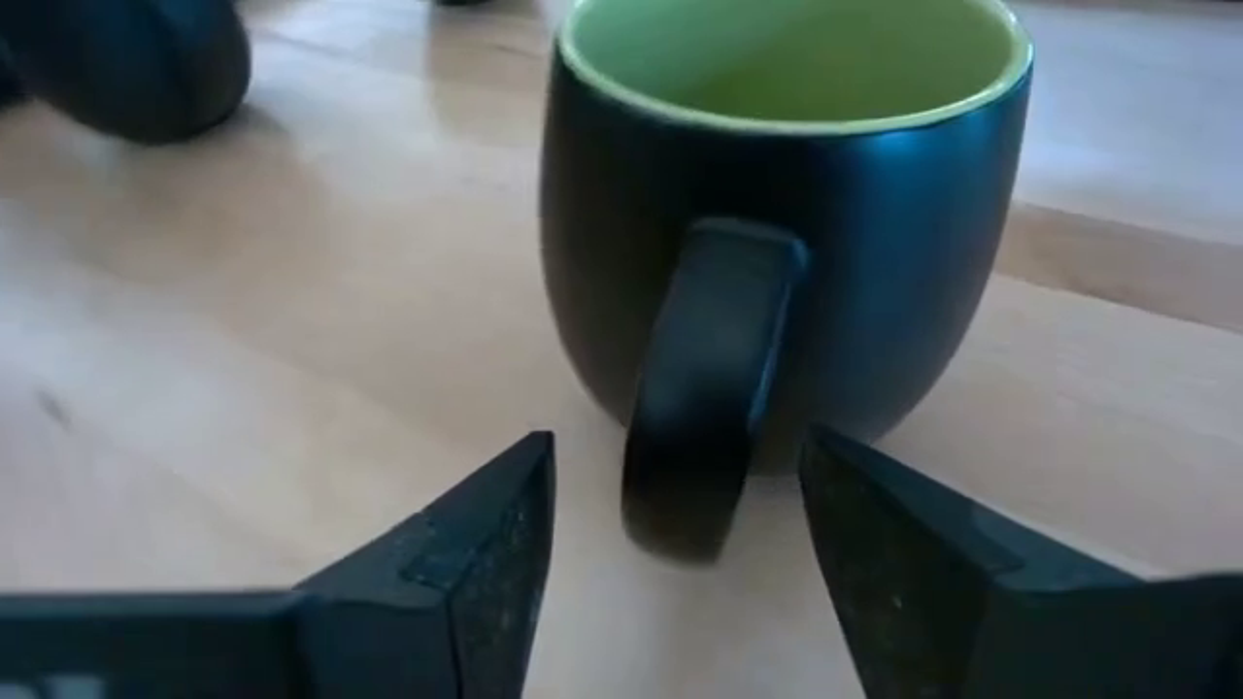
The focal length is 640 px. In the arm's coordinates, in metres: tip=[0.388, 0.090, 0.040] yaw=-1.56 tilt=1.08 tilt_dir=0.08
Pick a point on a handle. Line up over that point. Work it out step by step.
Handle: at (713, 346)
Going straight down, the gripper lands at: (682, 457)
Gap right in the image ≈ 0.006 m
Gap up in the image ≈ 0.002 m
Image right, in the arm's axes = (cos(yaw), sin(yaw)) = (cos(-1.56), sin(-1.56)) = (0.011, -1.000)
Image up, in the arm's axes = (-sin(yaw), cos(yaw)) = (1.000, 0.011)
Move = gap right · image right + gap up · image up = 0.006 · (0.011, -1.000) + 0.002 · (1.000, 0.011) = (0.002, -0.006) m
New position = tip + move = (0.388, 0.090) + (0.002, -0.006) = (0.390, 0.084) m
Length of the move = √(0.002² + (-0.006)²) = 0.006 m
Lined up before moving (within 0.02 m)? 0.006 < 0.02, so yes
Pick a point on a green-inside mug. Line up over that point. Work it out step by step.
Green-inside mug: at (783, 134)
Going straight down, the gripper lands at: (682, 457)
Gap right in the image ≈ 0.019 m
Gap up in the image ≈ 0.027 m
Image right, in the arm's axes = (cos(yaw), sin(yaw)) = (cos(-1.56), sin(-1.56)) = (0.011, -1.000)
Image up, in the arm's axes = (-sin(yaw), cos(yaw)) = (1.000, 0.011)
Move = gap right · image right + gap up · image up = 0.019 · (0.011, -1.000) + 0.027 · (1.000, 0.011) = (0.027, -0.019) m
New position = tip + move = (0.388, 0.090) + (0.027, -0.019) = (0.415, 0.071) m
Length of the move = √(0.027² + (-0.019)²) = 0.033 m
Lined up before moving (within 0.02 m)? 0.033 ≥ 0.02, so no
